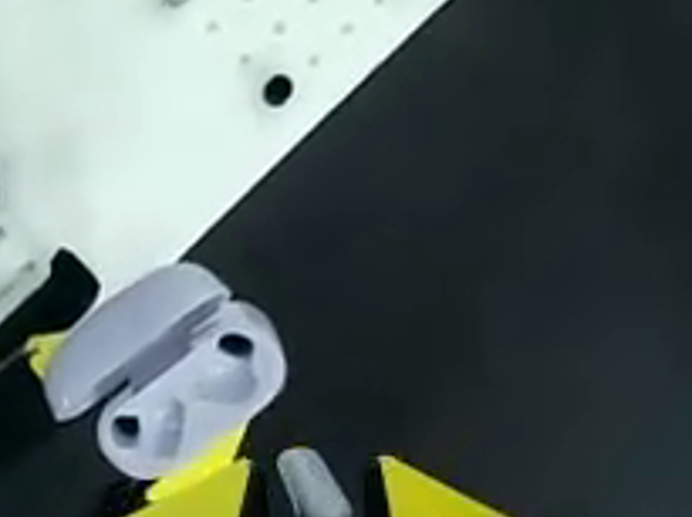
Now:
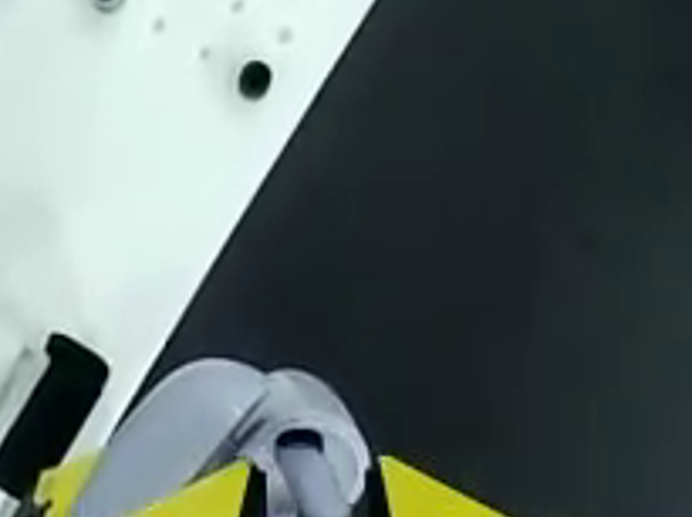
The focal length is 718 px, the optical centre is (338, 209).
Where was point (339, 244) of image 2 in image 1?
[313, 244]
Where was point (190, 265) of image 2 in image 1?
[186, 228]
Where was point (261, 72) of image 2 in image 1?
[285, 86]
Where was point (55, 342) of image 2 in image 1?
[60, 257]
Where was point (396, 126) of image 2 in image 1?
[385, 158]
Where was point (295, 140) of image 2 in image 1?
[299, 148]
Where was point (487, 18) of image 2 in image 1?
[485, 87]
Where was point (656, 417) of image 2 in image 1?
[554, 467]
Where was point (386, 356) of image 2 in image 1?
[329, 348]
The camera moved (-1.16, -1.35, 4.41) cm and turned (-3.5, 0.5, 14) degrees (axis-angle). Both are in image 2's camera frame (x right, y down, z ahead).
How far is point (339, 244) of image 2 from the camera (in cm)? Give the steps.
Same point in image 1: (313, 244)
Lens distortion: small
Corrected for the turn = (313, 244) rotated by (3.5, -0.5, -14) degrees = (311, 206)
Shift in y = 206 - 244 = -38 px
Pixels from centre = 206 - 209 = -3 px
Depth = (focal length * move down - pixels from centre * move ahead) / shift = (718 * (-1.35) - (-3) * 4.41) / (-38) = (-969.3 - (-13.23)) / (-38) = -956.07 / (-38) = 25.2 cm
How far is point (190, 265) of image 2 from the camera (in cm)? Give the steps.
Same point in image 1: (186, 228)
Lens distortion: small
Corrected for the turn = (186, 228) rotated by (3.5, -0.5, -14) degrees = (183, 222)
Shift in y = 222 - 265 = -43 px
Pixels from centre = 222 - 209 = 13 px
Depth = (focal length * move down - pixels from centre * move ahead) / shift = (718 * (-1.35) - 13 * 4.41) / (-43) = (-969.3 - 57.33) / (-43) = -1026.63 / (-43) = 23.9 cm
